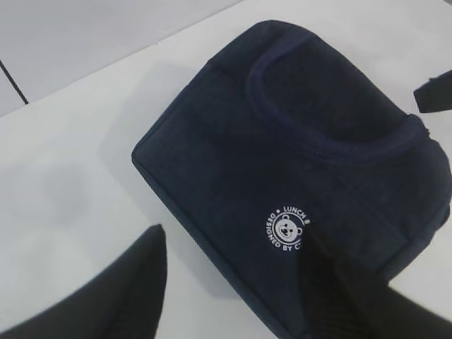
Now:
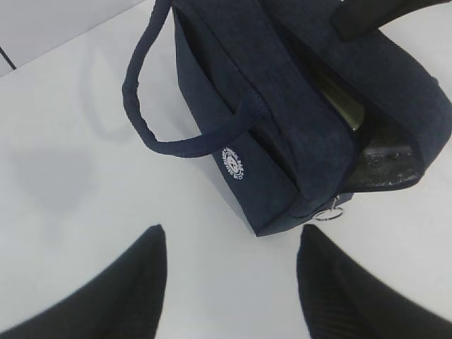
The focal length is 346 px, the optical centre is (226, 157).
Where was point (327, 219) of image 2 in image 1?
hidden
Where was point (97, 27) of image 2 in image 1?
[107, 65]
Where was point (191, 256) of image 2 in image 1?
[190, 287]
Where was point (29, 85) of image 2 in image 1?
[40, 119]
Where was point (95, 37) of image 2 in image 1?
[106, 75]
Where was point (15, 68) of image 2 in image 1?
[28, 103]
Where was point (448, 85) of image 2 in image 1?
[440, 125]
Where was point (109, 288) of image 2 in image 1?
on the gripper
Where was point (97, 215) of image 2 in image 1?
[100, 245]
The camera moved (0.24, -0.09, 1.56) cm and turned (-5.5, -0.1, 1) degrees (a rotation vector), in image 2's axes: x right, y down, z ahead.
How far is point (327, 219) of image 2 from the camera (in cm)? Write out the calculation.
In image 1: hidden, so can't triangulate
Estimated depth ~ 37.6 cm
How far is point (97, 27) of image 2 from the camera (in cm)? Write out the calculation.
In image 1: (107, 65)
Lens distortion: small
With the camera's turn undone = (107, 65) rotated by (5.5, 0.1, -1) degrees = (102, 31)
Parallax in x = 102 - 97 = 5 px, too small to triangulate
Estimated depth ~ 47.2 cm
